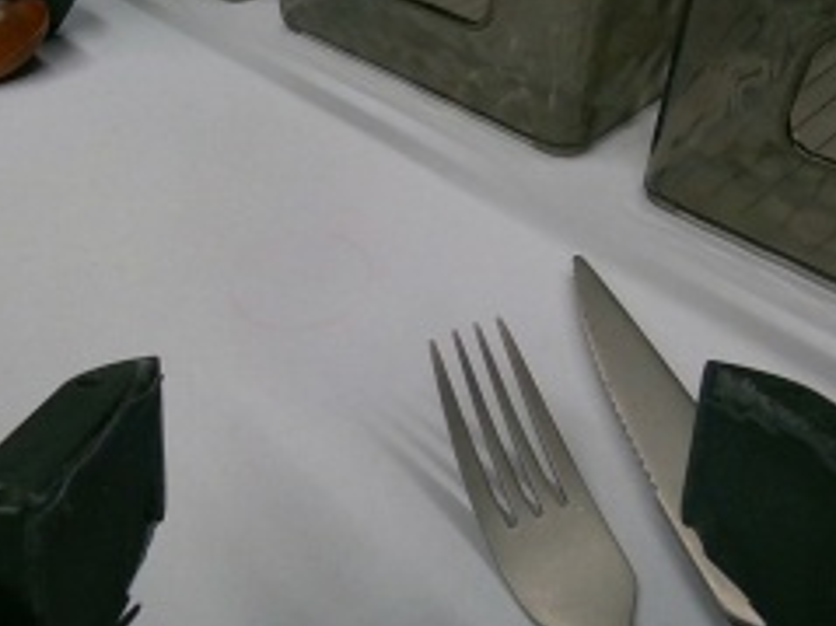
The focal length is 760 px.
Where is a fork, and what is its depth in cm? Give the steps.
Location: (557, 554)
Opposite edges: (513, 587), (612, 535)
Size in pixels = sqrt((612 - 513)^2 + (587 - 535)^2) = 112 px
Actual size: about 2.2 cm
Depth = focal length * actual size / size in pixels = 760 * 2.2 / 112 = 14.9 cm
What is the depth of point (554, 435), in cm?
15.8
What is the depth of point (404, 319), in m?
0.190
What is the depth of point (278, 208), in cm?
22.7
